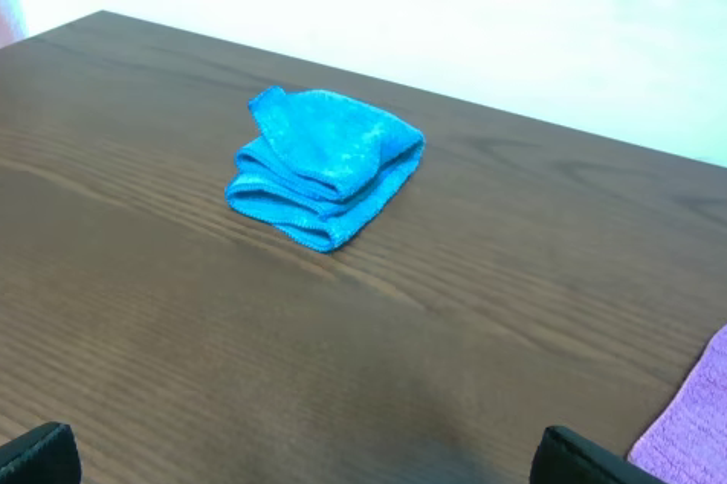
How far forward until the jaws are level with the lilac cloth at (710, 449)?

5.0in

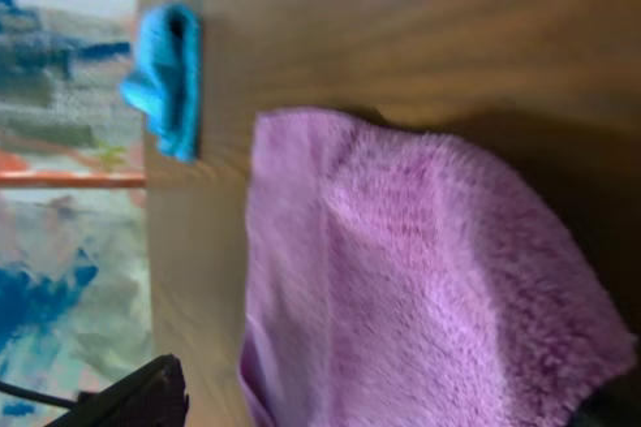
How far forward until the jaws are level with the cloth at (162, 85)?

15.2in

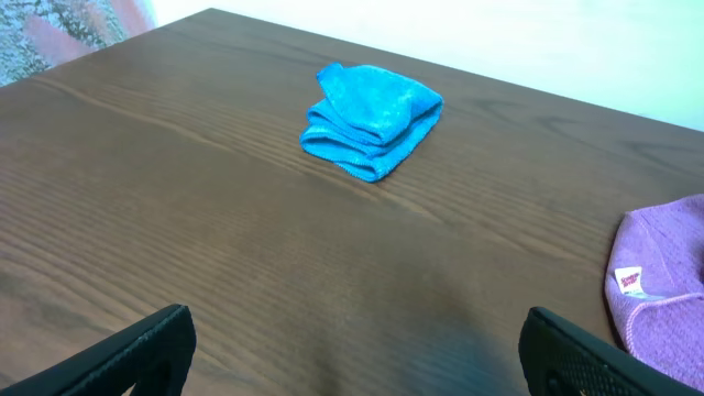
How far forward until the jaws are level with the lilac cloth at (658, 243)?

7.9in

